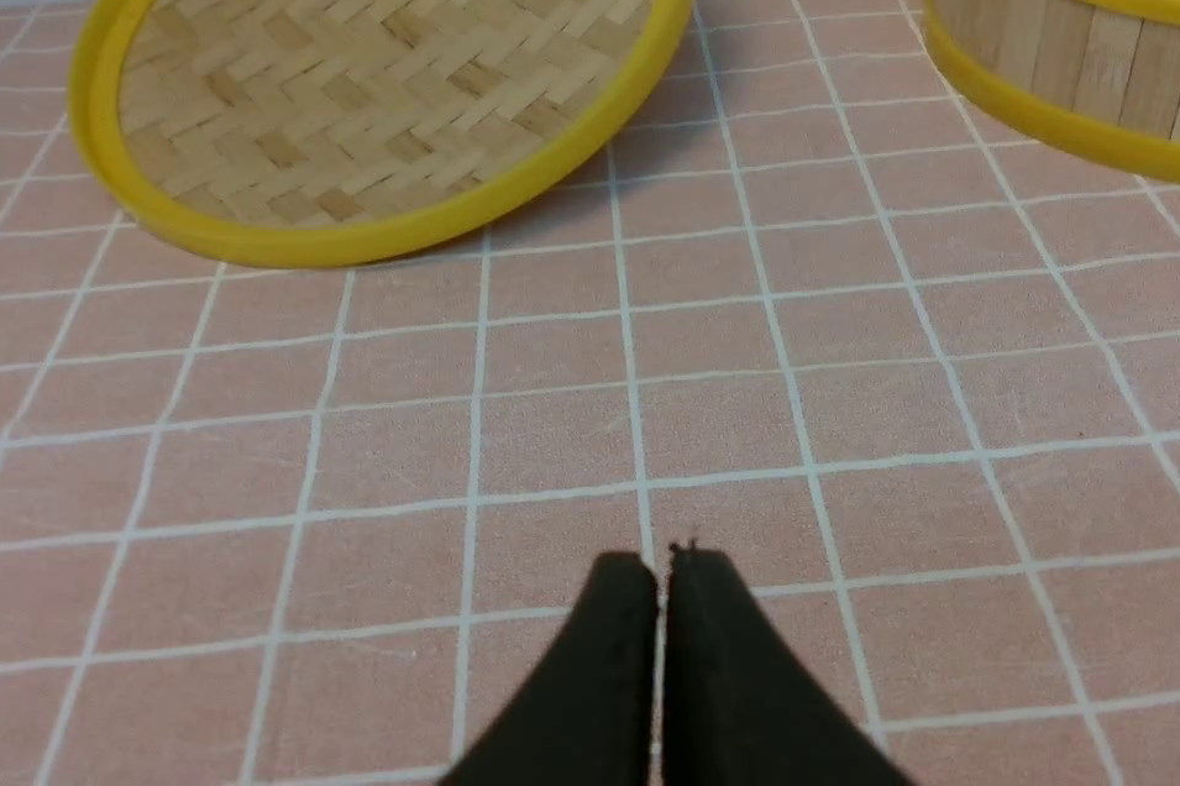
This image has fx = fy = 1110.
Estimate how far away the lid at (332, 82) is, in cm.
38.3
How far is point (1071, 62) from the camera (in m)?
0.40
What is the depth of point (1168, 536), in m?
0.29
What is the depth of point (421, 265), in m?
0.38
